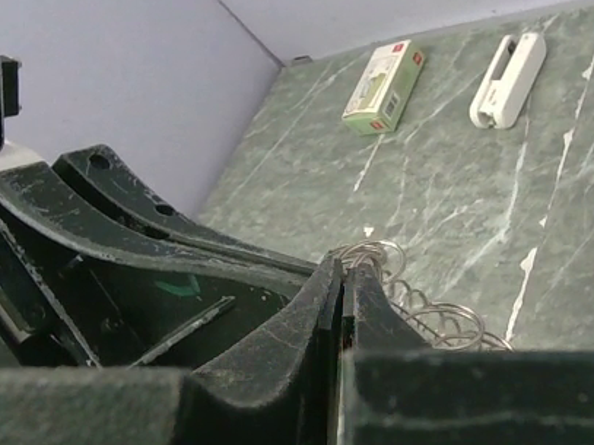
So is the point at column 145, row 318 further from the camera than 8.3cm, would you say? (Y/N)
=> Y
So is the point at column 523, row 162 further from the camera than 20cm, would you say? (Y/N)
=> Y
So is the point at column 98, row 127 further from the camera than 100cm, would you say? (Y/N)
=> N
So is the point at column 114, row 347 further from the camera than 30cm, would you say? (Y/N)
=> N
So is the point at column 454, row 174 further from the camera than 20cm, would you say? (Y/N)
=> Y
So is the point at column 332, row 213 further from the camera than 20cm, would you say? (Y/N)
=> Y
